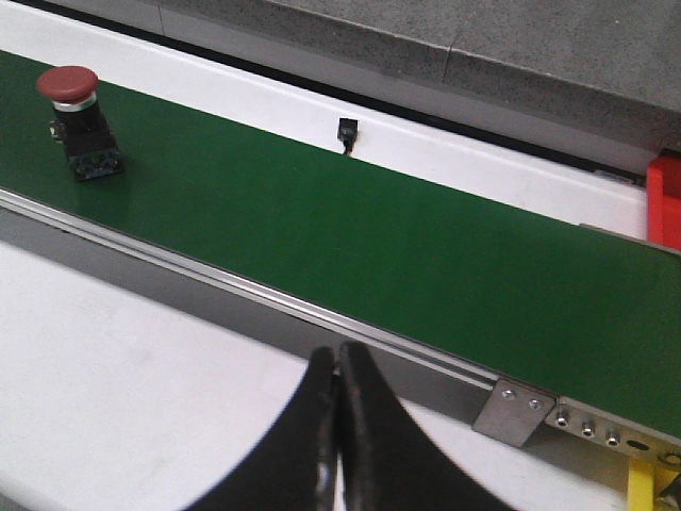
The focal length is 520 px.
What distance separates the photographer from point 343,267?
0.354 m

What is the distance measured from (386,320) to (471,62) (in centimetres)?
30.7

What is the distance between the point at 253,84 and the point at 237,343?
359 mm

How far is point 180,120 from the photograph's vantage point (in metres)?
0.451

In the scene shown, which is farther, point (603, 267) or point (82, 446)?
point (603, 267)

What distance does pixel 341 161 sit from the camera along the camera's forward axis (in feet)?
1.400

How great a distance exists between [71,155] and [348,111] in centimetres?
31.9

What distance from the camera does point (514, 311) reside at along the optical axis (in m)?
0.340

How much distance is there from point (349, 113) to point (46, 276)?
0.350m

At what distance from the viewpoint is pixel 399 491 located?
63 mm

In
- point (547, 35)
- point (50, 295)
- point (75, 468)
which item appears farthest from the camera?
point (547, 35)

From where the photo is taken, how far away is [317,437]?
77 mm

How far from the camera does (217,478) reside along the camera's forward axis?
0.326 metres

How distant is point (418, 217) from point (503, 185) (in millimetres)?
179

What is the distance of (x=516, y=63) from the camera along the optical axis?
50.3 cm

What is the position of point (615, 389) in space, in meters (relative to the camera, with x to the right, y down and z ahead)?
(0.161, 0.085, 0.307)

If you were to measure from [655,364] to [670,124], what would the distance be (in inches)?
10.33

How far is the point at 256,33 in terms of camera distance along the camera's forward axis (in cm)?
59.7

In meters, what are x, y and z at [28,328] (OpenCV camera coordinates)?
(-0.228, 0.063, 0.390)

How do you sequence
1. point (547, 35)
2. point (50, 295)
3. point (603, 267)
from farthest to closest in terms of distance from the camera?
point (547, 35) > point (50, 295) > point (603, 267)

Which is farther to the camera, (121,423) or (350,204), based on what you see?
(350,204)

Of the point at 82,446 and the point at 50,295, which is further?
the point at 50,295

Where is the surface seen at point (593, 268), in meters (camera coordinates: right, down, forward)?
(0.179, 0.018, 0.370)
